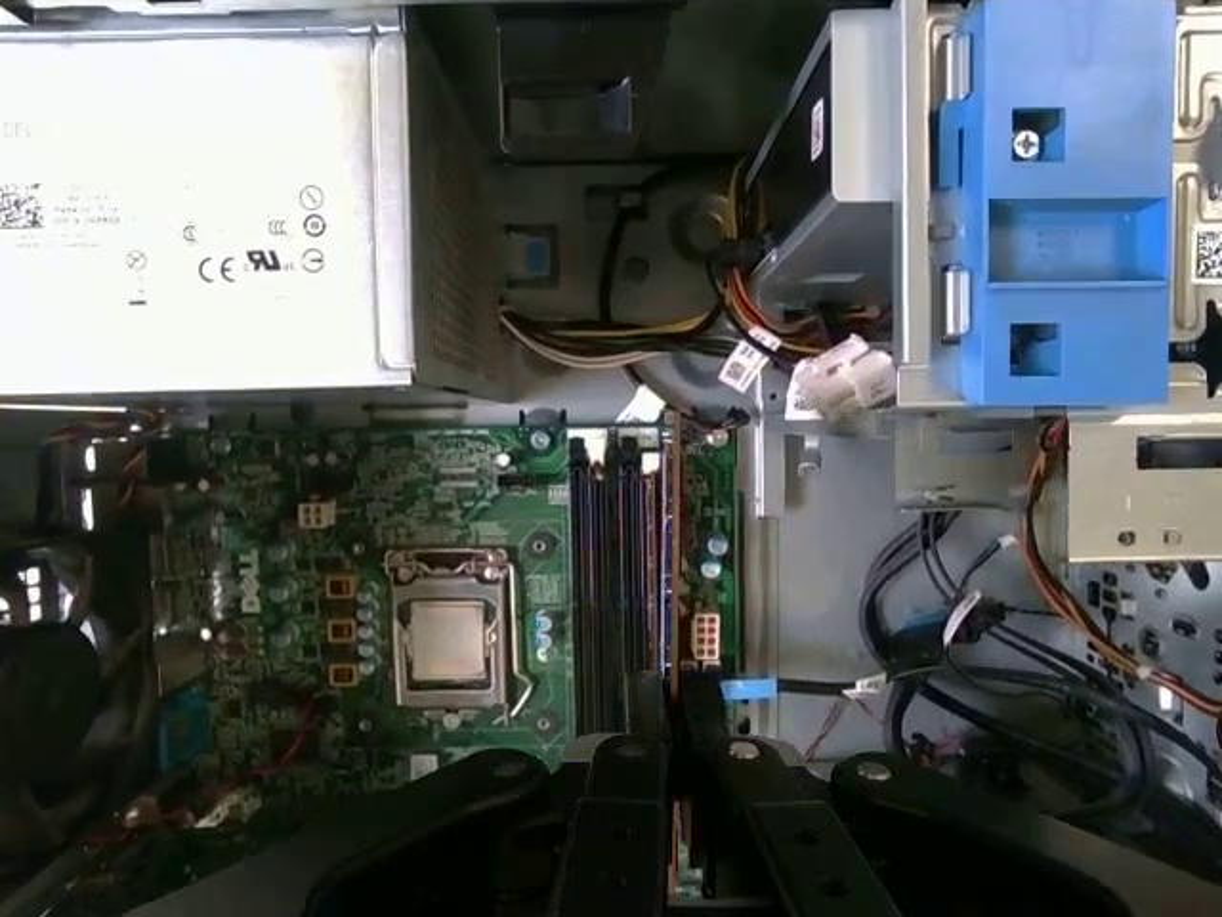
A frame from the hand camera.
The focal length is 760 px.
Question: How wide is the processor socket @ (451,593), for grasping purposes?
1: 50 millimeters
2: 88 millimeters
Answer: 1: 50 millimeters

Question: The processor socket @ (451,593) and the power-supply box @ (243,199): distance?
1: 1897 millimeters
2: 183 millimeters
3: 870 millimeters
4: 399 millimeters
Answer: 2: 183 millimeters

Question: Tell me: the processor socket @ (451,593) or the power-supply box @ (243,199), which is nearer the camera?
1: the power-supply box
2: the processor socket
Answer: 1: the power-supply box

